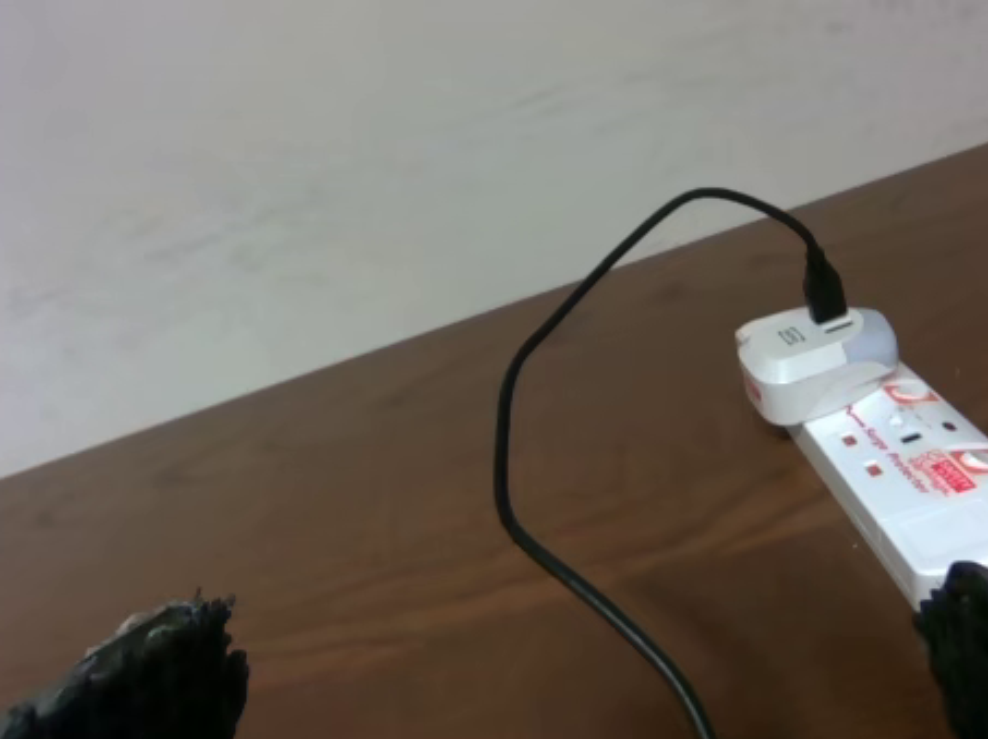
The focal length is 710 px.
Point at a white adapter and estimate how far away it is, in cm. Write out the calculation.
Pixel: (816, 367)
Opposite edges: (746, 380), (895, 338)
Apparent size = √((895 − 746)² + (380 − 338)²) = 155 px
Actual size ≈ 7.0 cm
Distance = focal length × actual size / apparent size = 710 × 7.0 / 155 = 32.1 cm
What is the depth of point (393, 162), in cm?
55.7
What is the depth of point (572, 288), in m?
0.608
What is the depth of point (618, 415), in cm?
43.4
